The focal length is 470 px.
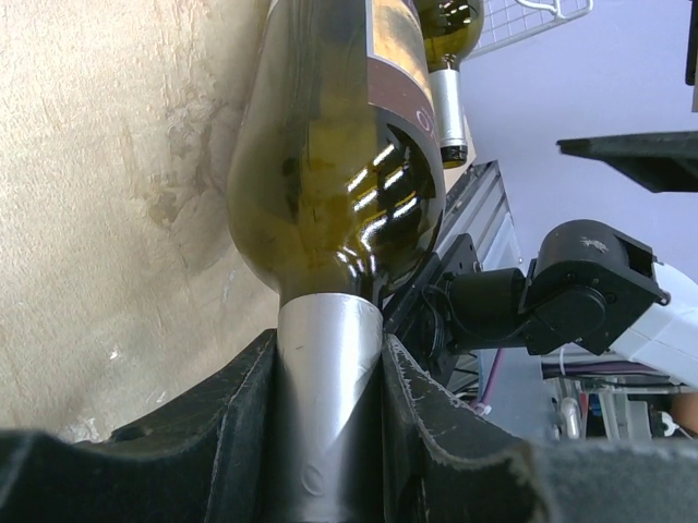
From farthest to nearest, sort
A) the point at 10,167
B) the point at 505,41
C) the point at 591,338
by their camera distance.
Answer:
1. the point at 505,41
2. the point at 591,338
3. the point at 10,167

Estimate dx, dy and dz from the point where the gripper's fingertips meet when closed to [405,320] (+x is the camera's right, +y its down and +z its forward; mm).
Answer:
(46, 18, 191)

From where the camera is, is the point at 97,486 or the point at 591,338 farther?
the point at 591,338

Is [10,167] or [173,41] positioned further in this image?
[173,41]

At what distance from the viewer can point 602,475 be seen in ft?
0.103

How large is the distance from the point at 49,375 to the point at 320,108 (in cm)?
11.7

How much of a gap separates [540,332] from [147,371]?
26.1 centimetres

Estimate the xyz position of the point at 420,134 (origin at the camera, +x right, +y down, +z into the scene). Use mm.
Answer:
(23, -40, 149)

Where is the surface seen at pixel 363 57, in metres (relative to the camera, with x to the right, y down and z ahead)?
(0.005, -0.066, 0.152)

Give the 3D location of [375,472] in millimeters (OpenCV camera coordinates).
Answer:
(6, 47, 104)

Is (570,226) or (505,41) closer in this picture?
(570,226)

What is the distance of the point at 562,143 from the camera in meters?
0.167

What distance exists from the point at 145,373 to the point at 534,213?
565 millimetres

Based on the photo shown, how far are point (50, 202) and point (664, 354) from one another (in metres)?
0.353

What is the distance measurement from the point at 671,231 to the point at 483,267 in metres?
0.253

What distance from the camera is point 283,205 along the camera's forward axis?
0.132 metres

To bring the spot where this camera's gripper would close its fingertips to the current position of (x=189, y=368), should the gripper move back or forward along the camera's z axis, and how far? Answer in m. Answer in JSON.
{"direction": "forward", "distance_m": 0.040}

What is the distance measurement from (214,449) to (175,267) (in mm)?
127

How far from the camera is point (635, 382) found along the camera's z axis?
641mm

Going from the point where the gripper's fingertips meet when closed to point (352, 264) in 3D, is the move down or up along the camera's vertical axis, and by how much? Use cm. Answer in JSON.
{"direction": "up", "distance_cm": 2.4}

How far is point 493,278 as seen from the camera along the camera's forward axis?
0.363 metres

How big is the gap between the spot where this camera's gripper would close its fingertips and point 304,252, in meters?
0.034

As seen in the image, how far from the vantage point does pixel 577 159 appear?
1.876 ft

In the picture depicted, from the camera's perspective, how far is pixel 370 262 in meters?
0.132

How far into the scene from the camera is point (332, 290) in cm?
12.4

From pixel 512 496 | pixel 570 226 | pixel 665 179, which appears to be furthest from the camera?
pixel 570 226

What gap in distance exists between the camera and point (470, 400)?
426 millimetres
